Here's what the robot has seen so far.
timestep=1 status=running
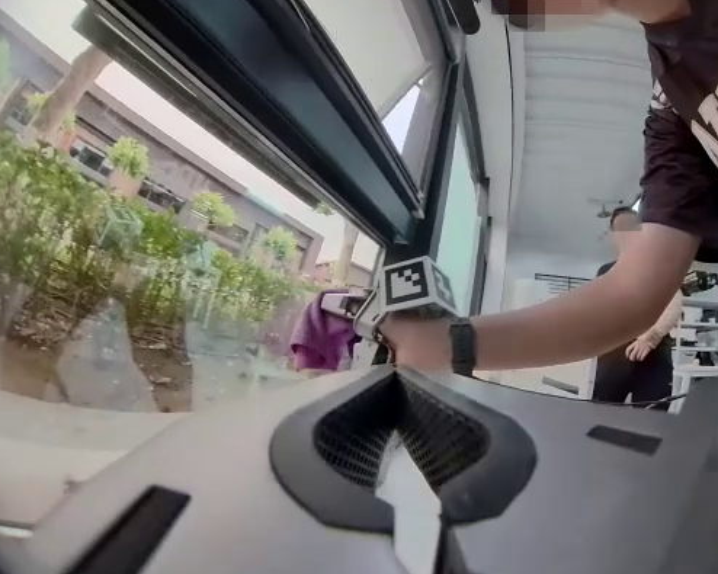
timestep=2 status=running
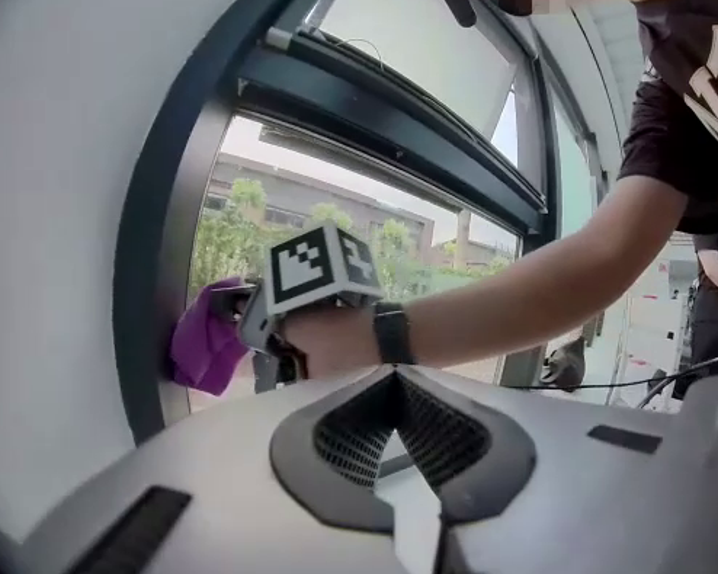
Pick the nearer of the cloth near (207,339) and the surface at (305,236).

The surface at (305,236).

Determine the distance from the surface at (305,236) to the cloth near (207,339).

6.8 inches.

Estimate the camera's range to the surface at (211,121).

8.1 inches.

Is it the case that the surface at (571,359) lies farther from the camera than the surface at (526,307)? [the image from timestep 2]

Yes.

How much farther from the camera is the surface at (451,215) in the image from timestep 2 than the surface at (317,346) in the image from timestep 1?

5.9 inches.

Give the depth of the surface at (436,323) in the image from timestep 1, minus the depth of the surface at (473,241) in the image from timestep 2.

-11.8 inches.

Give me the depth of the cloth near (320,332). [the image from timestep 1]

13.0 inches.

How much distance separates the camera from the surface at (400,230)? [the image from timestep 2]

17.4 inches.

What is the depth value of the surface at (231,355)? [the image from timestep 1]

12.0 inches.

